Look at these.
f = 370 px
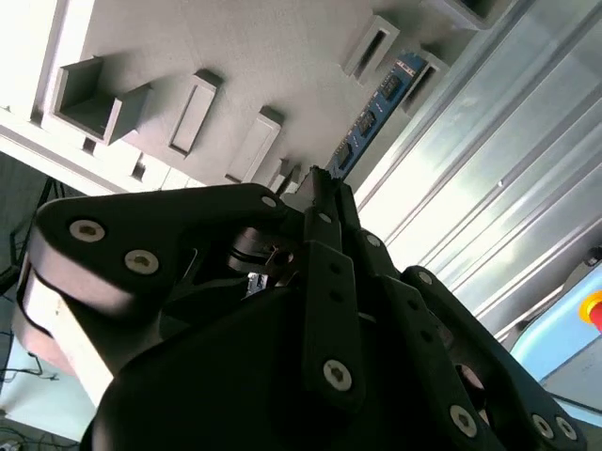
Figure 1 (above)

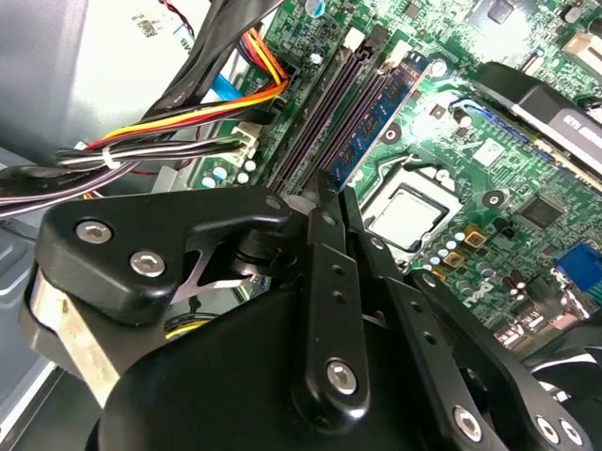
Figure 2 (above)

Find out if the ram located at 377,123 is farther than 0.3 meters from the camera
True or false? false
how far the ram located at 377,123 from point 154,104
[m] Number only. 0.092
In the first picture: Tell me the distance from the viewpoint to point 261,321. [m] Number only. 0.078
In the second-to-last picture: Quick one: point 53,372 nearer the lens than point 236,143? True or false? false
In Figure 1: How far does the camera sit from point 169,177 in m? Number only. 0.290
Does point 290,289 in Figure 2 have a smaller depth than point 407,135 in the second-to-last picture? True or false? true
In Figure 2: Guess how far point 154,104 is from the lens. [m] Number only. 0.147
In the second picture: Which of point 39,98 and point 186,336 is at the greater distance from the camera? point 39,98
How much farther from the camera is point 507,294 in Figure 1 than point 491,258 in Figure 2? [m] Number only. 0.089
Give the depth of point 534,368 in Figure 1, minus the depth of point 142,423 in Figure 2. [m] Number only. 0.267
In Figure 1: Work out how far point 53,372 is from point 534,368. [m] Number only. 1.837
